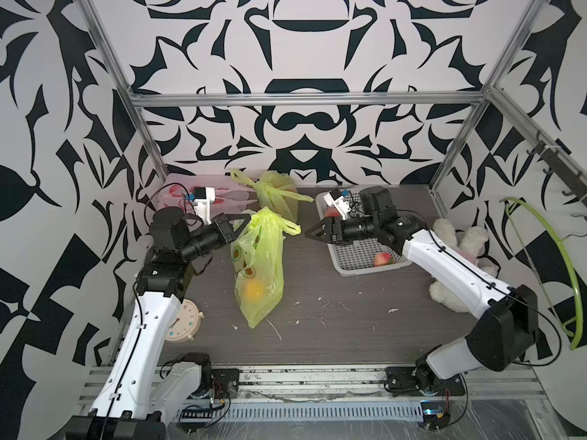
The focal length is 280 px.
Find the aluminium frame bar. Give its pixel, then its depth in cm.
(345, 98), 94.3 cm
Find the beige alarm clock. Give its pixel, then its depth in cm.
(188, 319), 84.0 cm
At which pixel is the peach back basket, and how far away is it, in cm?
(380, 259), 93.0 cm
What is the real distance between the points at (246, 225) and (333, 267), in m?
0.343
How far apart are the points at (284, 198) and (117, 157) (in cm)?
56.9
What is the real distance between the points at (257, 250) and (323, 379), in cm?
41.2
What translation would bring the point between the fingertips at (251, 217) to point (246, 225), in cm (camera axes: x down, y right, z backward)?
1.9, -0.9, 1.3
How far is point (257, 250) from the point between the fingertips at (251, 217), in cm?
8.2
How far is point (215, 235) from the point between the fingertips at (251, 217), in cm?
10.8
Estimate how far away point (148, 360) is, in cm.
42.3
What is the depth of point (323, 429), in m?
0.689
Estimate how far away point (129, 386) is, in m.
0.396
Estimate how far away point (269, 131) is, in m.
1.062
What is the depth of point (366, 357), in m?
0.802
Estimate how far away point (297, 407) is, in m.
0.719
